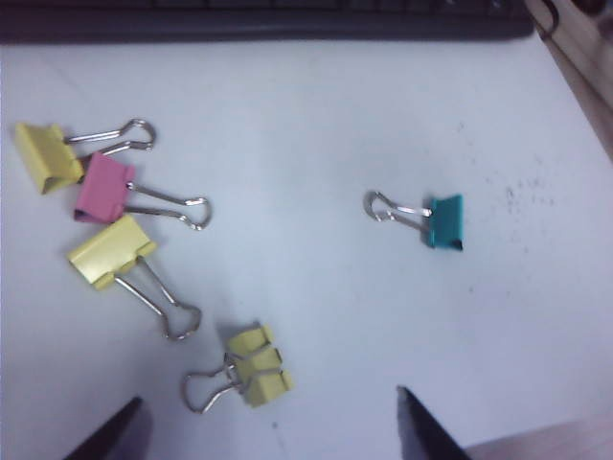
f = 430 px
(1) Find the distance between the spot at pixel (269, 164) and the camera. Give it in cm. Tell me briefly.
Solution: Along the camera's viewing axis, the spot at pixel (269, 164) is 19.6 centimeters out.
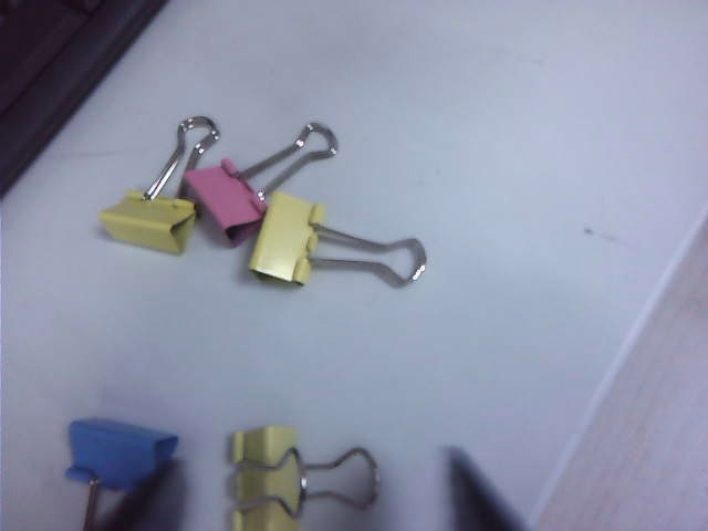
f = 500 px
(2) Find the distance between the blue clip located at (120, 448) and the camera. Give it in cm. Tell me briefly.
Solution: Along the camera's viewing axis, the blue clip located at (120, 448) is 13.0 centimeters out.
